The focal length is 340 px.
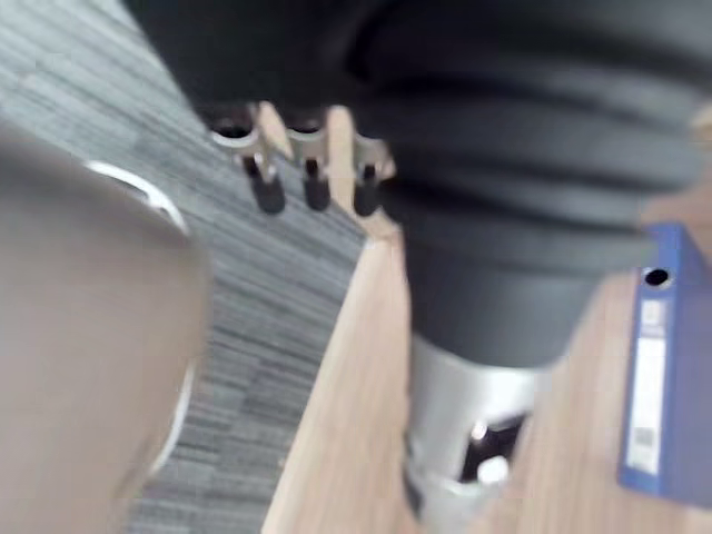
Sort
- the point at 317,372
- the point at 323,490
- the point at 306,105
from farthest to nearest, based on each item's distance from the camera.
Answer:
the point at 317,372 > the point at 323,490 > the point at 306,105

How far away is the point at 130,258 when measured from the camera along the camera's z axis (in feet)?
0.40

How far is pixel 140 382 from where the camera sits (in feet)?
0.42

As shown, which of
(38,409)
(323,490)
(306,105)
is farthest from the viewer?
(323,490)

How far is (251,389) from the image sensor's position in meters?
0.58

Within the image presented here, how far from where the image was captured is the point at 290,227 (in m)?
0.64

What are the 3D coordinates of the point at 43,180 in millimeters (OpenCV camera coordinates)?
(-99, -29, 104)

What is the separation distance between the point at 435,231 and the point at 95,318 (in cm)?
11.2

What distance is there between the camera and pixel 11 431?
0.09m

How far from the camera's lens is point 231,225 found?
0.58 m

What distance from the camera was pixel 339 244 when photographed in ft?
2.25

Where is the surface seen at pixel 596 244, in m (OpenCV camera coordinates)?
(0.044, -0.006, 0.064)

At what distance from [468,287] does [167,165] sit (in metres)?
0.60

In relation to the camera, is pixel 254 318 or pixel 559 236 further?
pixel 254 318

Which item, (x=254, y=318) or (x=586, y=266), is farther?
(x=254, y=318)

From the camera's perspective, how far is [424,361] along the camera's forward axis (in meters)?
0.11

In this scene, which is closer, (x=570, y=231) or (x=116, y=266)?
(x=570, y=231)

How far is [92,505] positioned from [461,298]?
0.15 meters

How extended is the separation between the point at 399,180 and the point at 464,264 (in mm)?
27

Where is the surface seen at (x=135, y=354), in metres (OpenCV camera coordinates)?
(-0.084, 0.029, 0.123)

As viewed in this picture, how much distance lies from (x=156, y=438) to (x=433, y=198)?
158mm

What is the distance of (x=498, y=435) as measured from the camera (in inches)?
4.70

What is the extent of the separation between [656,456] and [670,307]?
0.15 meters
